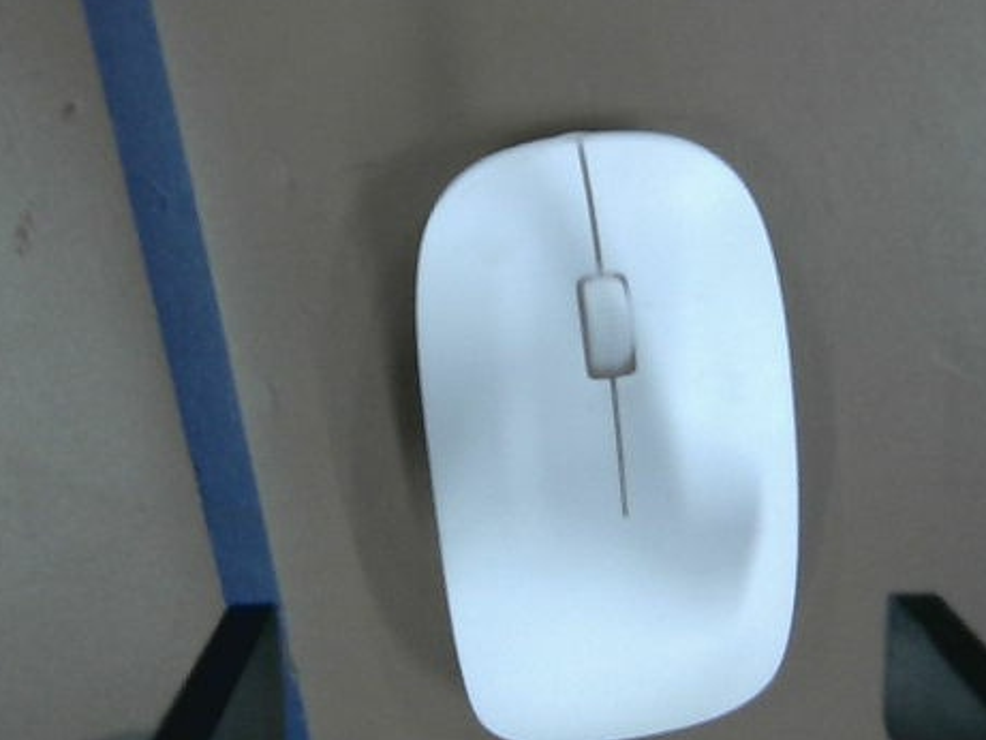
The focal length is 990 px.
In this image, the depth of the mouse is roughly 14.5 cm.
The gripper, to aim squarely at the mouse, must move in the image up.
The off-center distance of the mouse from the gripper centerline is 0.3 cm right.
